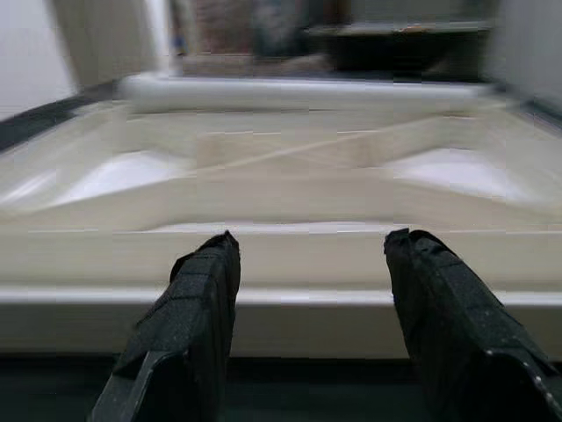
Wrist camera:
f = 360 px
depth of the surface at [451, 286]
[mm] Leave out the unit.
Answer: 71
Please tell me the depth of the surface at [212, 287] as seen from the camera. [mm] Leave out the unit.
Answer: 74
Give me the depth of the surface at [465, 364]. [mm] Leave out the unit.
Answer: 62
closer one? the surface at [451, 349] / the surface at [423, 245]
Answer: surface at [451, 349]
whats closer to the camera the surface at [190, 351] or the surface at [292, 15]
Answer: surface at [190, 351]
